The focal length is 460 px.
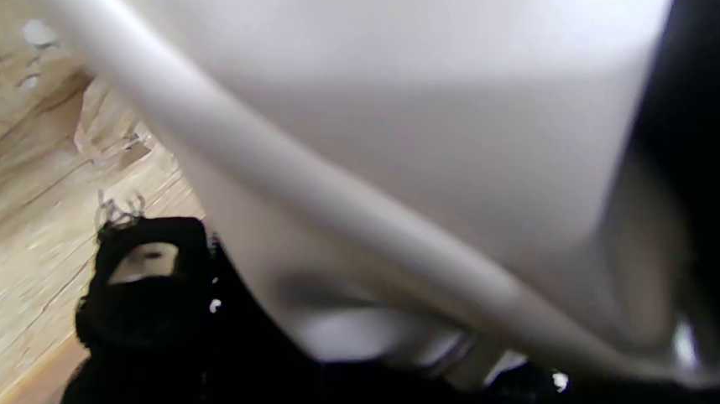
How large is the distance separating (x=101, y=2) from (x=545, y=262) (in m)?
0.08

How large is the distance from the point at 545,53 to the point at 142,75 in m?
0.06

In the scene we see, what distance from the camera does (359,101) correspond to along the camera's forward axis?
0.07 meters

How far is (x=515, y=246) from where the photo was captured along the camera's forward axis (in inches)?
3.00

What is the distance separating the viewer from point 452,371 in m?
0.08

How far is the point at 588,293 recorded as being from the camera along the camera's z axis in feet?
0.25

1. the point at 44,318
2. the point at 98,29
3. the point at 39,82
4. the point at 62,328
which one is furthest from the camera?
the point at 62,328

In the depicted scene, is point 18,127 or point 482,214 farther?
point 18,127

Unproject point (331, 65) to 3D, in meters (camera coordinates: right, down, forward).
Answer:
(-0.004, -0.021, 0.067)

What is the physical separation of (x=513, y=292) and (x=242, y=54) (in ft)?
0.19

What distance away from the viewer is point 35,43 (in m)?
0.10

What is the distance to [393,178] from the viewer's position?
0.07 m

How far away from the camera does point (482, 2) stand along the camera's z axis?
2.65 inches

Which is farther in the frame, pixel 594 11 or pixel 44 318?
pixel 44 318

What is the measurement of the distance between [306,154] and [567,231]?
4.3 centimetres

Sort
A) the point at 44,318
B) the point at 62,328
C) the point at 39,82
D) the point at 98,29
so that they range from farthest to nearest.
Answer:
the point at 62,328 > the point at 44,318 > the point at 39,82 > the point at 98,29

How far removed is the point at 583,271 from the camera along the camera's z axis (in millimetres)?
75

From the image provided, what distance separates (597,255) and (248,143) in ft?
0.19

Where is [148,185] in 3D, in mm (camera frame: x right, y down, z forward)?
(-123, -10, 262)

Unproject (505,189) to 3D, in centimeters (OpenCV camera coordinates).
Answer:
(2.3, -0.2, 7.4)

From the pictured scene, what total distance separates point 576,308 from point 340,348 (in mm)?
40

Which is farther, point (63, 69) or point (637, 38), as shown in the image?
point (63, 69)

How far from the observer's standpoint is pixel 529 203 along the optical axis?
0.243 feet
